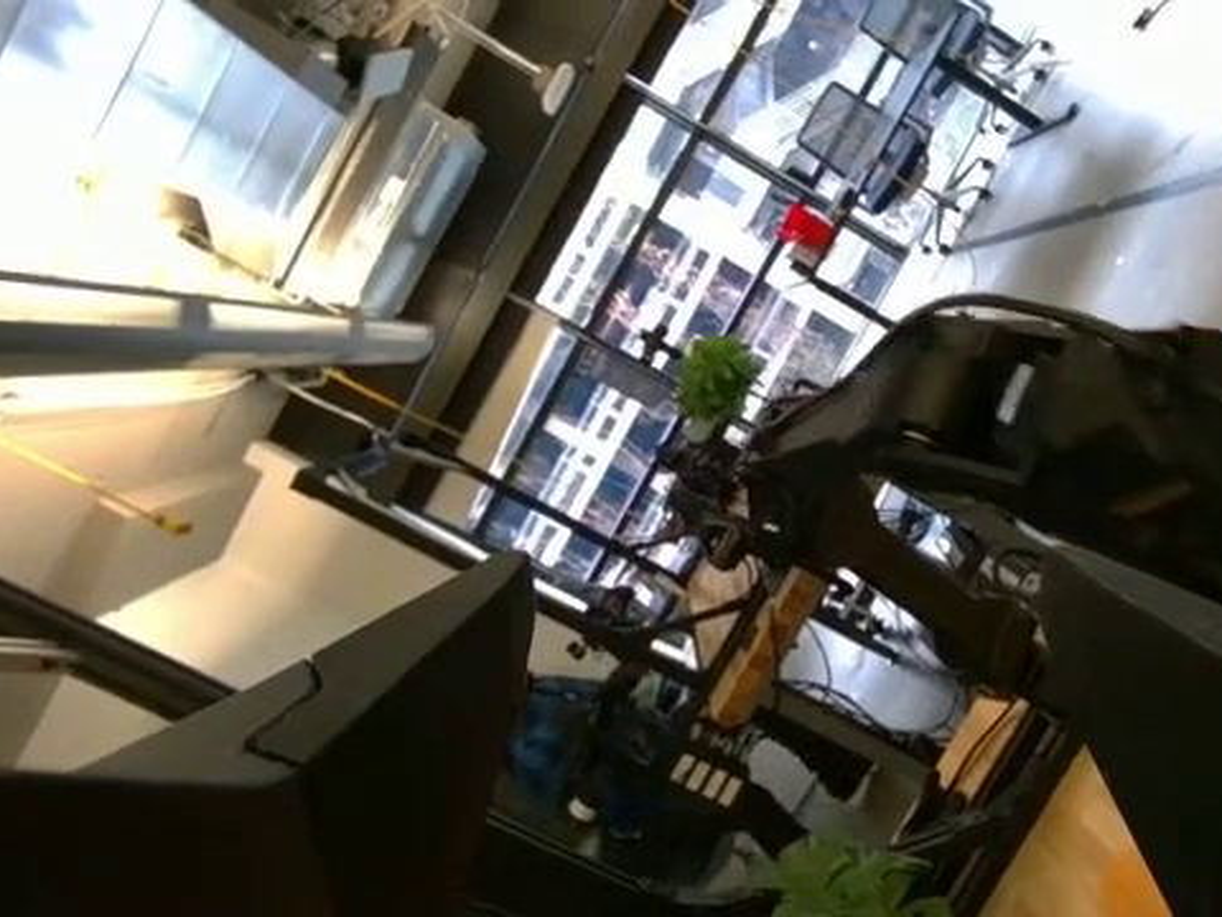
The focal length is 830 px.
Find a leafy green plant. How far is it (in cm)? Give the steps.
Position in the image: (836, 880)
Edges: (765, 877), (915, 877)
Apparent size = 915 − 765 = 150 px
Real size ≈ 12.5 cm
Depth = focal length × real size ÷ apparent size = 830 × 12.5 ÷ 150 = 69.2 cm
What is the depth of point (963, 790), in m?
0.859
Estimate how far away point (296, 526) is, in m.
4.368
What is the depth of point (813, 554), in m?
0.595
